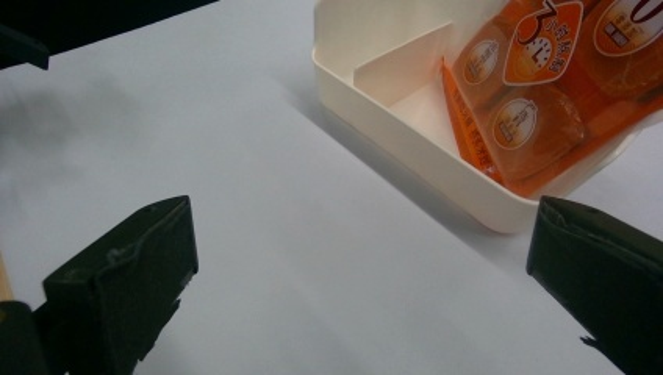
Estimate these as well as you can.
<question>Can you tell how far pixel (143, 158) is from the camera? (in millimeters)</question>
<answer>approximately 298 millimeters</answer>
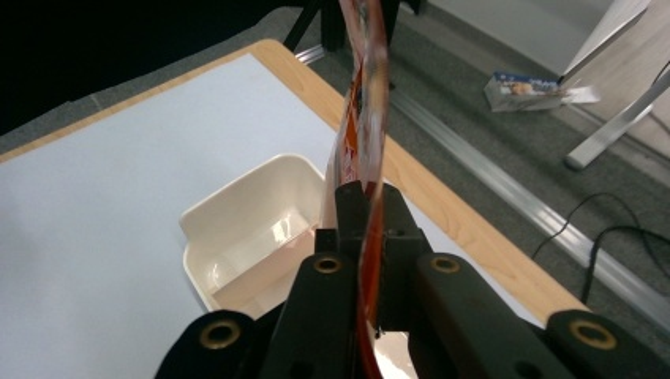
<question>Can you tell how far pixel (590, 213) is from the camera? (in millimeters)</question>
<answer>approximately 1108 millimeters</answer>
